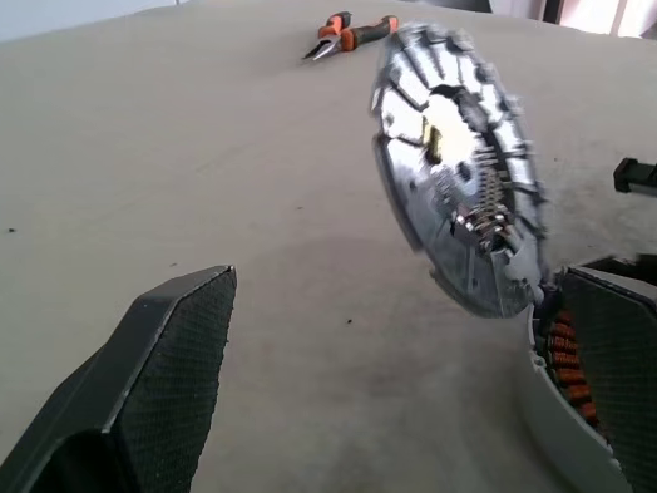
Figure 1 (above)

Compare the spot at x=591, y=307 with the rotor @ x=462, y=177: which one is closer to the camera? spot at x=591, y=307
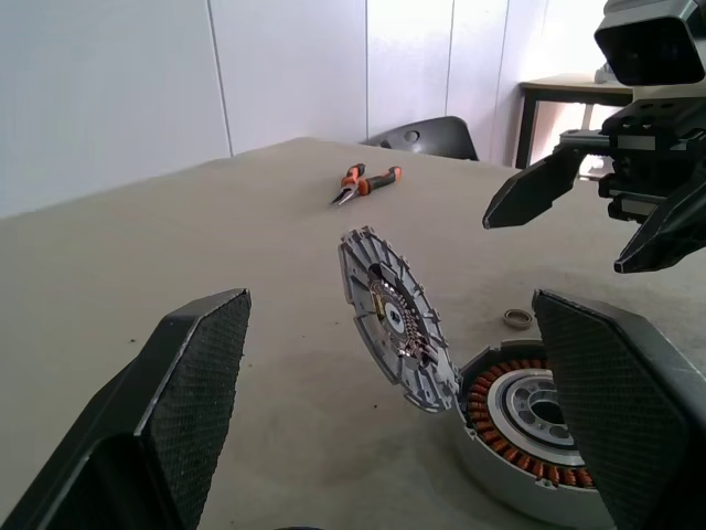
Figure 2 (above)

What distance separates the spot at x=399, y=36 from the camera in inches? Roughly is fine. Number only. 41
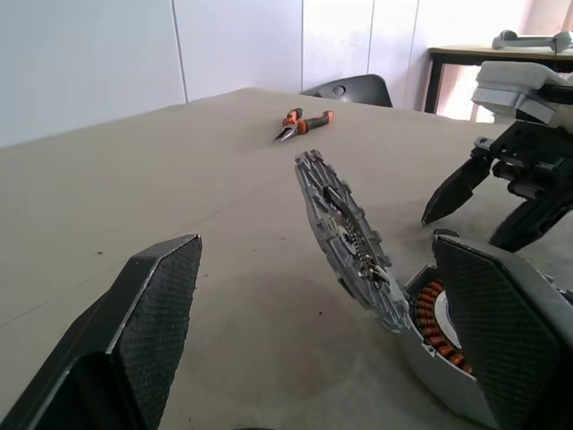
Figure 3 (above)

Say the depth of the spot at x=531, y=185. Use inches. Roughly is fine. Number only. 10
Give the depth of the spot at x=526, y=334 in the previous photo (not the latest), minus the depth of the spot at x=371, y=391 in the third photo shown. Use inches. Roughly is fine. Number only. 5
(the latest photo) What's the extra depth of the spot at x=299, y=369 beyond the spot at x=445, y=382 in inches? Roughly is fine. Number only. 1
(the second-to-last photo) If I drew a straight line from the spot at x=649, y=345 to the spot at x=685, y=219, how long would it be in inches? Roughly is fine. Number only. 6
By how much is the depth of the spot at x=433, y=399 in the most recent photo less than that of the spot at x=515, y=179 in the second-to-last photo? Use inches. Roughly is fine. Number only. 3
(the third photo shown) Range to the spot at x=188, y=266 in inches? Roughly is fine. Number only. 4
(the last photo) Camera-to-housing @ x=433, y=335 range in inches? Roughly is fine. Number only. 7
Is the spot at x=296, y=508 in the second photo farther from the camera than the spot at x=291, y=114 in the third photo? no
